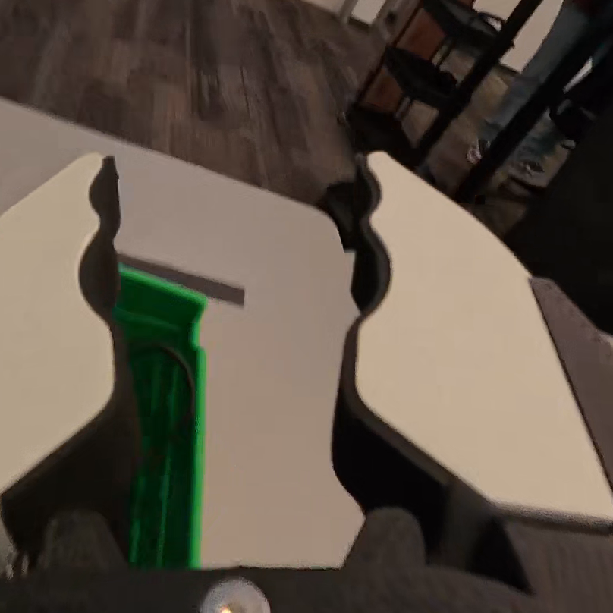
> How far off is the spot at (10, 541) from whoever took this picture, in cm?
Approximately 6.7 cm.
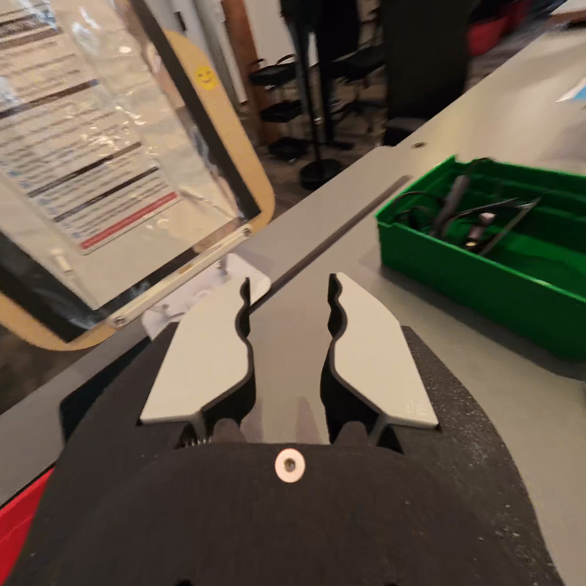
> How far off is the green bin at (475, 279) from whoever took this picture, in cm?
Approximately 30.3 cm.
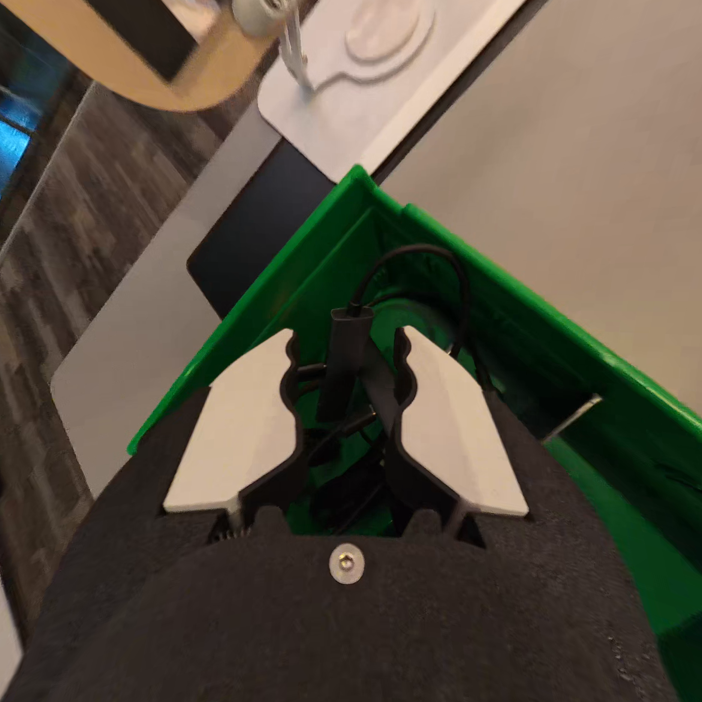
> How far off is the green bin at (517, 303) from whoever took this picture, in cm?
Approximately 11.9 cm.
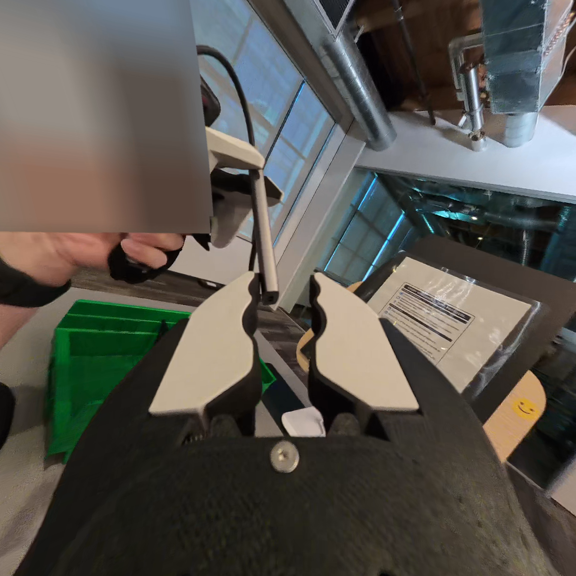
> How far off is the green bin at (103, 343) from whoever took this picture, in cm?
Approximately 42.0 cm.
